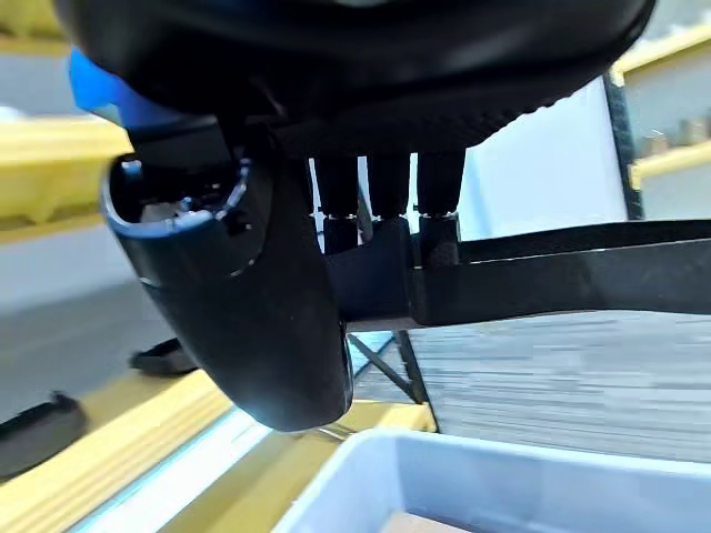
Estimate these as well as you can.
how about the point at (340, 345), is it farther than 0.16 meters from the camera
No

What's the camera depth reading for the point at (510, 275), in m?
About 0.076 meters

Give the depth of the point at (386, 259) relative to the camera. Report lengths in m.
About 0.085 meters

